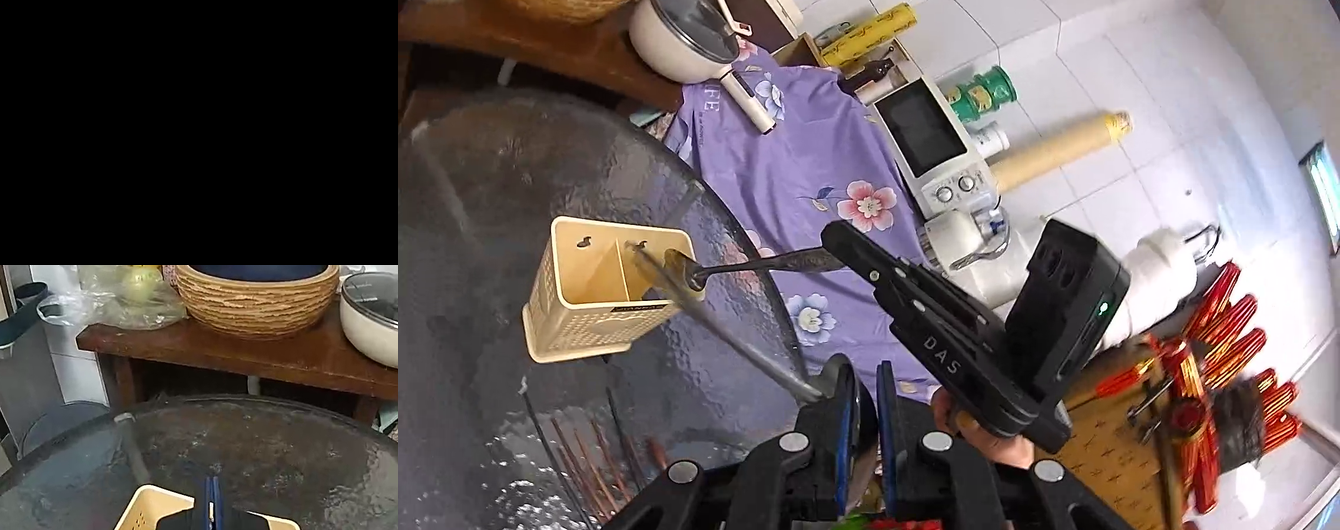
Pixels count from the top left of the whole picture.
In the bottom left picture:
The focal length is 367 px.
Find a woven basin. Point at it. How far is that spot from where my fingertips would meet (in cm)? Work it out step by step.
Where the fingertips would meet: pixel (210, 489), depth ≈ 12.9 cm
Woven basin: pixel (256, 285), depth ≈ 69.1 cm
Ahead = object depth - fingertip depth = 69.1 - 12.9 = 56.2 cm
Right of the fingertips ≈ 9.6 cm
Down from the fingertips ≈ -23.9 cm
Total distance = sqrt(ahead^2 + right^2 + down^2) = sqrt(56.2^2 + 9.6^2 + (-23.9)^2) = 61.8 cm
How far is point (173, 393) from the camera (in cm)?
111.7
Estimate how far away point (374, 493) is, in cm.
47.8
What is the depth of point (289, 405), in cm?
64.0
